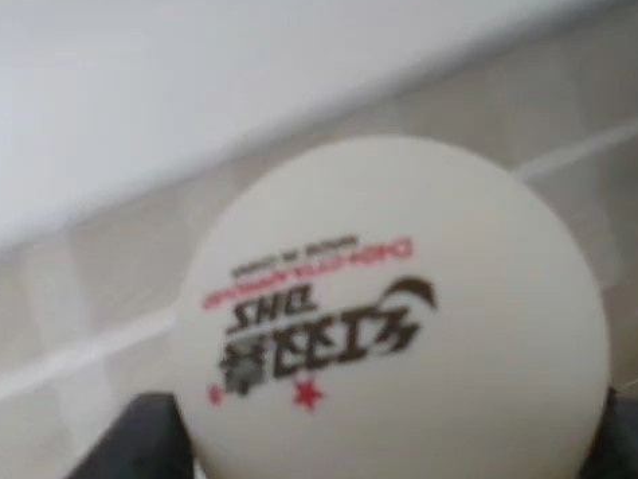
Q: what depth is the surface at [438, 392] at
Reply in plain English.
A: It's 9.8 centimetres away.
Q: Find the white table tennis ball. Give the pixel, then the depth in centimetres.
A: [388, 355], 9.9 centimetres
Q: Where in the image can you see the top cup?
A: I don't see the top cup anywhere in the frame.
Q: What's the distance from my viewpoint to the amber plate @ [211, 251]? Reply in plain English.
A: I don't see the amber plate anywhere in the frame.
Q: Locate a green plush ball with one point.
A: I'd need a view that shows the green plush ball, and this one doesn't.
Q: Calculate the distance from the surface at [44, 209] to the surface at [98, 420]. Reply in plain English.
A: I'd say 5.8 centimetres.
